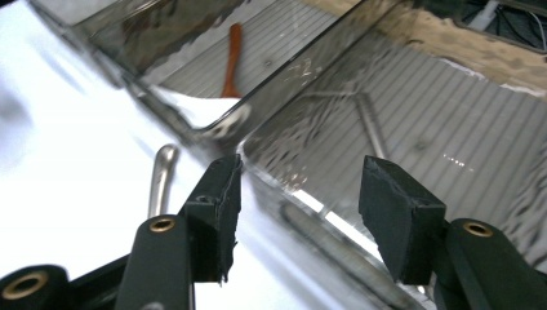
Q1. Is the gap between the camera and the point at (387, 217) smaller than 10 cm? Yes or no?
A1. yes

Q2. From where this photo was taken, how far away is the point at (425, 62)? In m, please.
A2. 0.288 m

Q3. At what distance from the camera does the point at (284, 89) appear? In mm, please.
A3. 210 mm

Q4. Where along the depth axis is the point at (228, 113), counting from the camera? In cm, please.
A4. 17.6 cm

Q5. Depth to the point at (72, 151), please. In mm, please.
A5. 268 mm

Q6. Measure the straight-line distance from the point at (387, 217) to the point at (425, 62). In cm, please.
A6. 26.5 cm

